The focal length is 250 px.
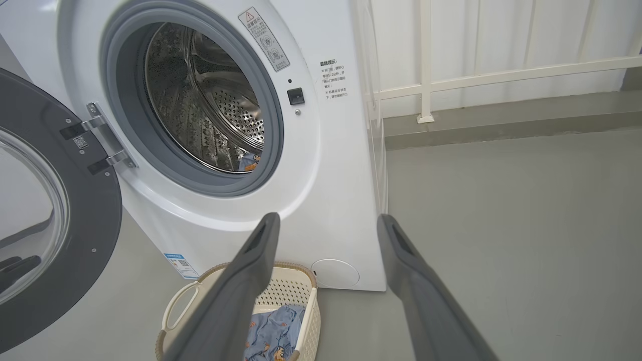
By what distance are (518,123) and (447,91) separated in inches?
11.73

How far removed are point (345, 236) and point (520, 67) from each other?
1.008 m

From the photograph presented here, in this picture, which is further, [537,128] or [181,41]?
[537,128]

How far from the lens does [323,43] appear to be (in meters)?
0.282

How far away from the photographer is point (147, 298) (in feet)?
2.207

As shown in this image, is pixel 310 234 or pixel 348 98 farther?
pixel 310 234

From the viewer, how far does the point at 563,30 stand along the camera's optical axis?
0.820m

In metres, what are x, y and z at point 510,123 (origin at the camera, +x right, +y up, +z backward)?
(0.729, 0.217, -0.929)

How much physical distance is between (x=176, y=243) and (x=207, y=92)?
16.31 inches

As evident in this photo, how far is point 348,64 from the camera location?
288 millimetres

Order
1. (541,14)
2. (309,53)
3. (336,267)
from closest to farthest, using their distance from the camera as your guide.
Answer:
(309,53)
(336,267)
(541,14)

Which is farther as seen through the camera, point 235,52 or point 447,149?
point 447,149

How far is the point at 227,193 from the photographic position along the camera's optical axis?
470 mm

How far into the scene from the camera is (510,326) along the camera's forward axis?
1.362 ft

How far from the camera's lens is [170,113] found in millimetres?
550

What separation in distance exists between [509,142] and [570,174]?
0.879 ft

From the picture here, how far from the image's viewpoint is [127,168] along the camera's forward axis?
48.1 cm

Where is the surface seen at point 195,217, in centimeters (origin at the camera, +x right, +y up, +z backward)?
(-27.0, -8.2, -52.2)

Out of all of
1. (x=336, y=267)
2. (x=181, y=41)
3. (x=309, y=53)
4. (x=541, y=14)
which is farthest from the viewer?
(x=541, y=14)

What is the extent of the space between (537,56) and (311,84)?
1049mm

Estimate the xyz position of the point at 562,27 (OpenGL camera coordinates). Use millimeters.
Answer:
(855, 539, -818)

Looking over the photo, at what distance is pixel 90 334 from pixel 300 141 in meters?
0.778

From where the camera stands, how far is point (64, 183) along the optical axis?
381 mm
